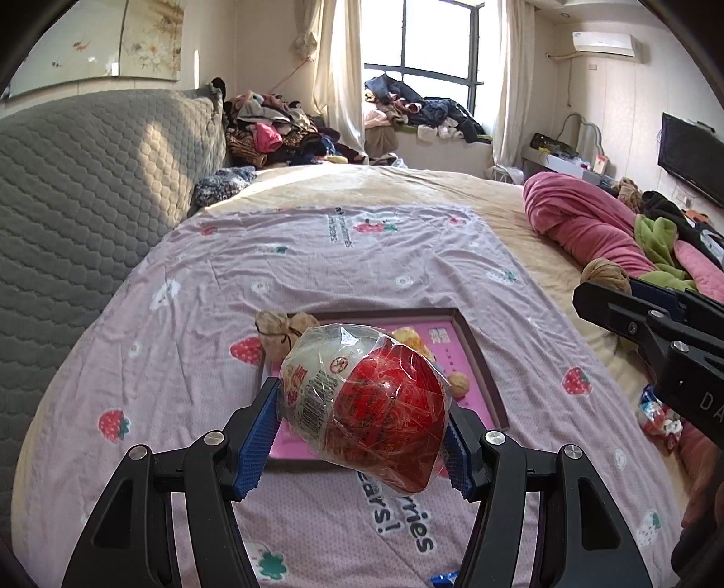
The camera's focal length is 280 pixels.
The range from the camera to the surface at (463,398) is 34.4 cm.
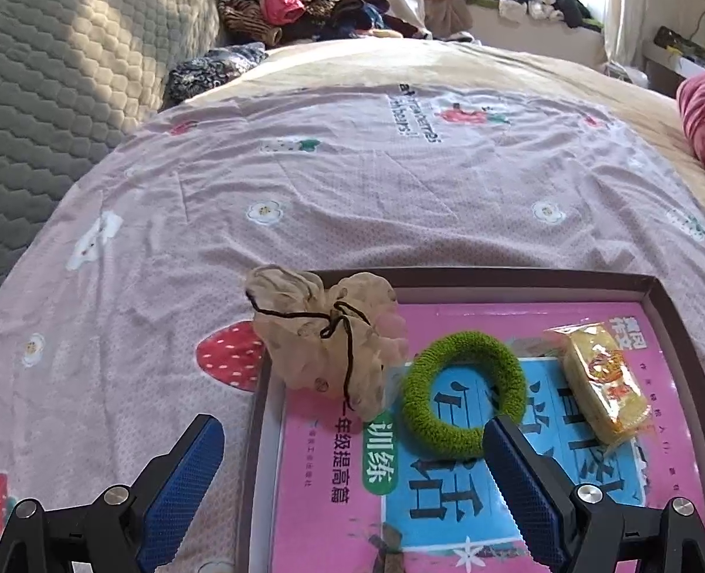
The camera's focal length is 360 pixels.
The range from the camera to the surface at (87,128) is 54.4 cm.
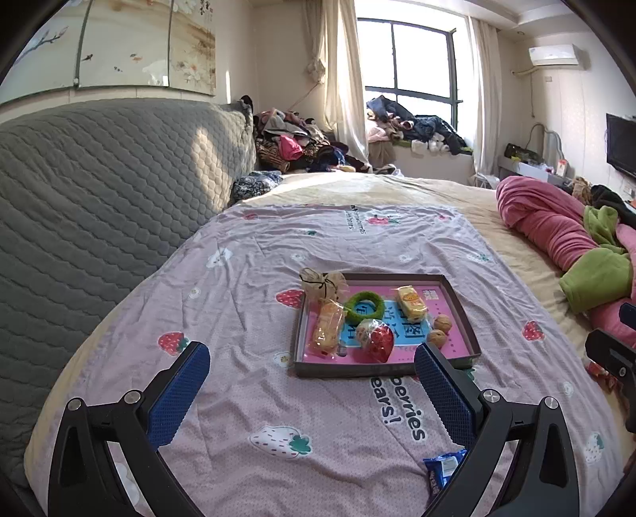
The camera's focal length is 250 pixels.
The range from the camera to the surface at (395,346) is 38.2 cm.
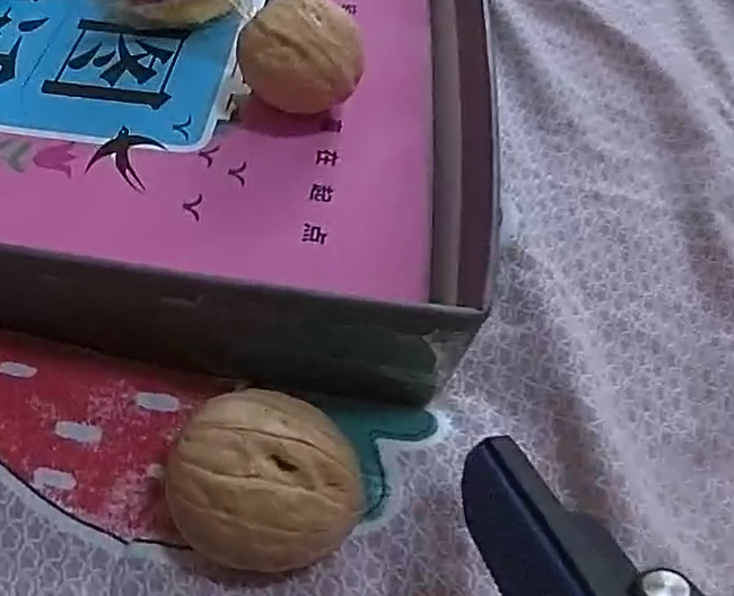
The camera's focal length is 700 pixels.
The range from the camera to the surface at (319,576) is 11.9 cm.
